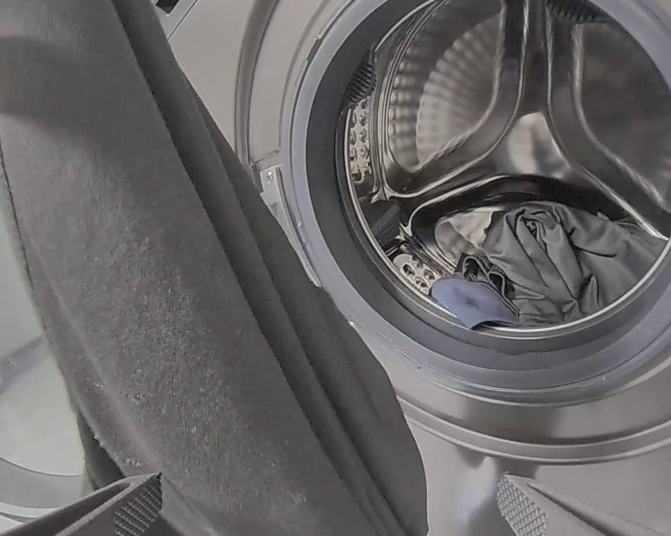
- nearer the camera, point (529, 357) or point (626, 435): Point (626, 435)
- nearer the camera, point (565, 34) or point (342, 5): Point (342, 5)
- nearer the camera, point (393, 176) or point (342, 230): Point (342, 230)
- point (276, 165) range from camera: 345 mm
